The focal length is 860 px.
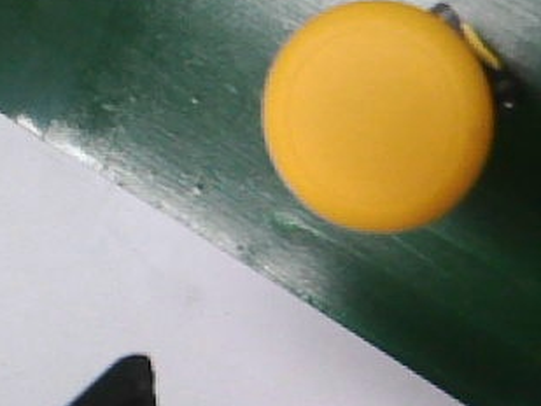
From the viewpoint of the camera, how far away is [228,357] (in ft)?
1.020

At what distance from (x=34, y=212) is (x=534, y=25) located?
198 millimetres

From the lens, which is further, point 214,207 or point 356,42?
point 214,207

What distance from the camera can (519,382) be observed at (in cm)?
21.2

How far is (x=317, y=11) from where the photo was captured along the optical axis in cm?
21.5

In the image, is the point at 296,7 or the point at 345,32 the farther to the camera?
the point at 296,7

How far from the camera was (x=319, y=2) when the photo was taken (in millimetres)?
215

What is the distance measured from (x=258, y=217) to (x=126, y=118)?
0.044 m

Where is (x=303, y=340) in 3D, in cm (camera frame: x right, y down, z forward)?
(1.2, 4.8, 30.2)

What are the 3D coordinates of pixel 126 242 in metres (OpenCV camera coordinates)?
(-0.051, 0.014, 0.316)

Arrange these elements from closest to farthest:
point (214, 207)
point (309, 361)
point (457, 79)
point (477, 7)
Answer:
point (457, 79) < point (477, 7) < point (214, 207) < point (309, 361)

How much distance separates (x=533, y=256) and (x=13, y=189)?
197 millimetres

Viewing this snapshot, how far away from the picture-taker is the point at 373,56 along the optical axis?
136 mm

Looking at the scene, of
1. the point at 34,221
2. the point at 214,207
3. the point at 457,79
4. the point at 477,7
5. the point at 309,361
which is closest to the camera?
the point at 457,79

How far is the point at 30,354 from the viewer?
33.2cm

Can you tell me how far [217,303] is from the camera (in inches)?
12.18

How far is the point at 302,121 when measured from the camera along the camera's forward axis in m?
0.141

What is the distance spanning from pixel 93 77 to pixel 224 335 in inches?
4.49

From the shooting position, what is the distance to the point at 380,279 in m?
0.219

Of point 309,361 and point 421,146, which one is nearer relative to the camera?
point 421,146

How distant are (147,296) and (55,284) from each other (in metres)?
0.035

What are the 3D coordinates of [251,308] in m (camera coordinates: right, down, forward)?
(-0.007, 0.037, 0.306)

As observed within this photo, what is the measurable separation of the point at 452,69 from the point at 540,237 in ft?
0.282
